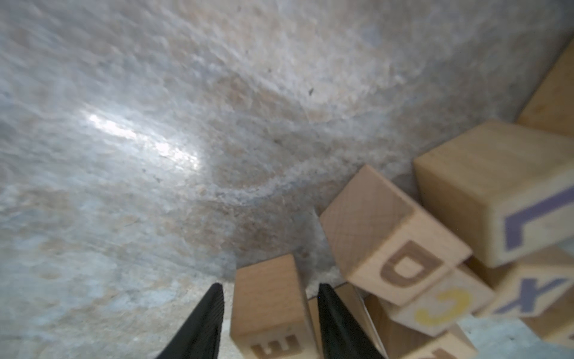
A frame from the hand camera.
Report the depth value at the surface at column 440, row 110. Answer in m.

0.073m.

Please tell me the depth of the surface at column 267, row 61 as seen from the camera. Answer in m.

0.062m.

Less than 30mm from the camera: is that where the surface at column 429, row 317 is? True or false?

False.

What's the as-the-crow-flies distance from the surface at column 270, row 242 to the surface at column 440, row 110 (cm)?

8.4cm.

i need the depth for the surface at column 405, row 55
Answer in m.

0.064m.

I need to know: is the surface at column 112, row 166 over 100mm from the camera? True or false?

False.

